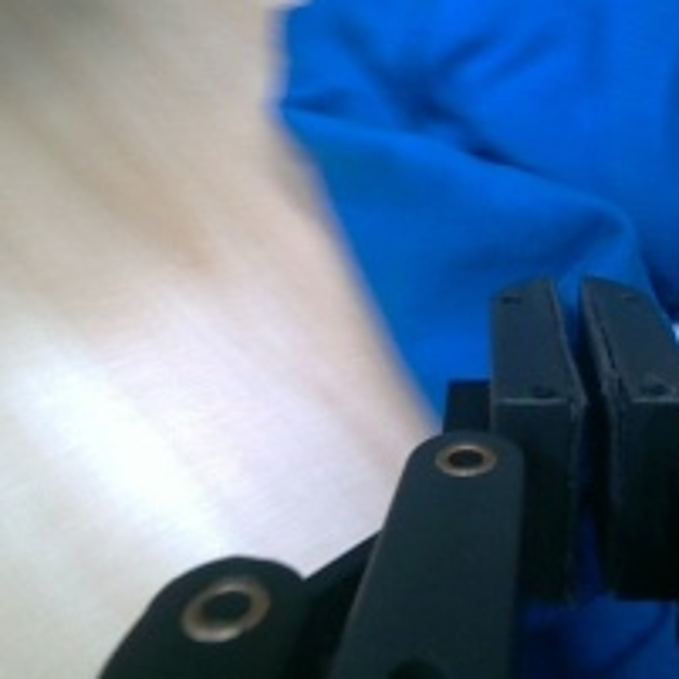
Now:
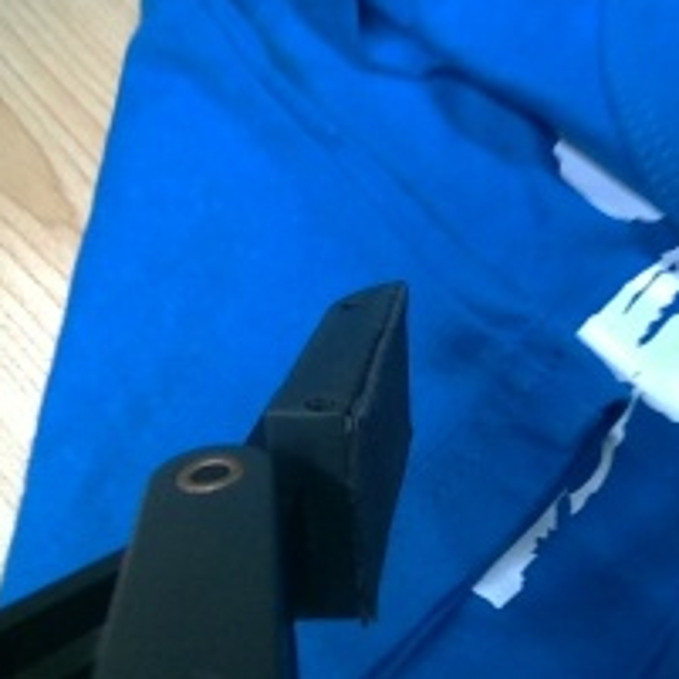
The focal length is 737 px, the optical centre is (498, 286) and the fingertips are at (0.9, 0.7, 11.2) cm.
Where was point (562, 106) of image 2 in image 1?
[575, 183]
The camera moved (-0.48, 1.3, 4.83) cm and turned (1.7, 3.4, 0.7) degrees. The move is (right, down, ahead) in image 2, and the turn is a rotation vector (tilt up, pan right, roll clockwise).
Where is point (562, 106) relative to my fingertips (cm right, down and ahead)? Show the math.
Same point in image 1: (575, 183)
Lens distortion: small
Without the rotation = (575, 183) rotated by (-1.7, -3.4, -0.7) degrees = (530, 205)
Parallax in y = 205 − 106 = 99 px
Pixels from centre = 205 − 286 = -81 px
Depth = (focal length × move down − pixels from centre × move ahead) ÷ parallax = (737 × 1.3 − (-81) × 4.83) ÷ 99 = (958.1 − (-391.23)) ÷ 99 = 1349.33 ÷ 99 = 13.6 cm
Right of the camera = (x − centre x) × depth ÷ focal length = (562 − 498) × 13.6 ÷ 737 = 1.2 cm
Down from the camera = (y − centre y) × depth ÷ focal length = (106 − 286) × 13.6 ÷ 737 = -3.3 cm
From the fingertips = (right, down, depth) − fingertips = (1.2, -3.3, 13.6) − (0.9, 0.7, 11.2) = (0.3, -4.0, 2.4) cm
Is that point where the fingertips would close? no
